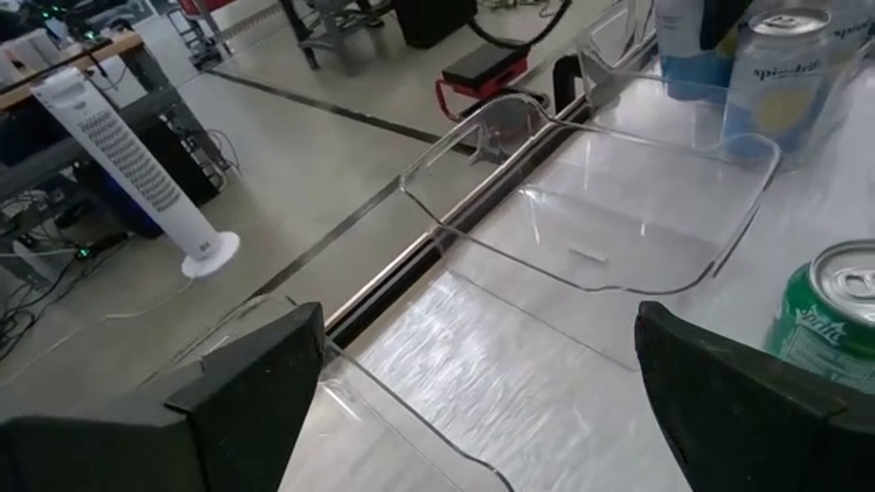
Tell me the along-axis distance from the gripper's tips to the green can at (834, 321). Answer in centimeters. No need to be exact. 8 centimeters
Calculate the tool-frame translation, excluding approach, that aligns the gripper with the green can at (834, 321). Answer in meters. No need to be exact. right: 0.17 meters; down: 0.04 meters
